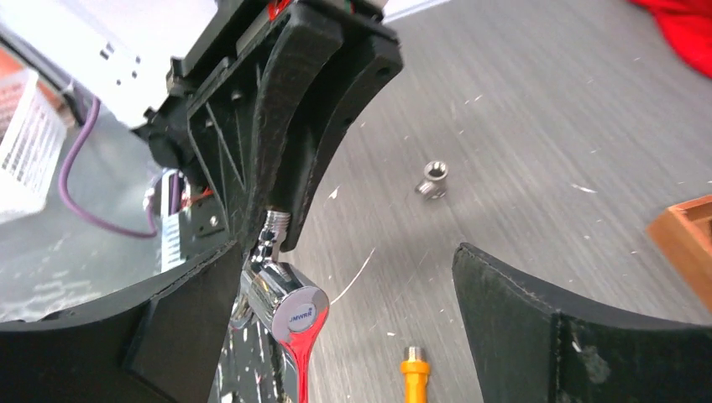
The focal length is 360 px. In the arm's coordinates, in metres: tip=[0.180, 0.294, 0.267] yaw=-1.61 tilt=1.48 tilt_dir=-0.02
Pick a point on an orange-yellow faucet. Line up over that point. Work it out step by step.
Orange-yellow faucet: at (414, 367)
Where the gripper would land: (395, 367)
Error right in the image ≈ 0.019 m
Error up in the image ≈ -0.005 m
Image right, in the arm's axes = (cos(yaw), sin(yaw)) = (cos(-1.61), sin(-1.61)) = (-0.039, -0.999)
Image up, in the arm's axes = (-sin(yaw), cos(yaw)) = (0.999, -0.039)
Move = error right × image right + error up × image up = 0.019 × (-0.039, -0.999) + (-0.005) × (0.999, -0.039) = (-0.006, -0.019) m
New position = tip + move = (0.180, 0.294) + (-0.006, -0.019) = (0.174, 0.275) m
Distance to move = √((-0.006)² + (-0.019)²) = 0.01992 m
Lined up before moving (within 0.02 m)? 0.01992 < 0.02, so yes
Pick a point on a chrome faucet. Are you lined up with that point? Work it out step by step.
Chrome faucet: at (280, 300)
Where the gripper would land: (395, 367)
Error right in the image ≈ -0.029 m
Error up in the image ≈ -0.015 m (measured in the arm's xy plane; from this camera angle, the point appears above the landing spot)
Image right, in the arm's axes = (cos(yaw), sin(yaw)) = (cos(-1.61), sin(-1.61)) = (-0.039, -0.999)
Image up, in the arm's axes = (-sin(yaw), cos(yaw)) = (0.999, -0.039)
Move = error right × image right + error up × image up = -0.029 × (-0.039, -0.999) + (-0.015) × (0.999, -0.039) = (-0.014, 0.030) m
New position = tip + move = (0.180, 0.294) + (-0.014, 0.030) = (0.166, 0.324) m
Distance to move = √((-0.014)² + 0.030²) = 0.033 m
Lined up (within 0.02 m)? 0.033 ≥ 0.02, so no
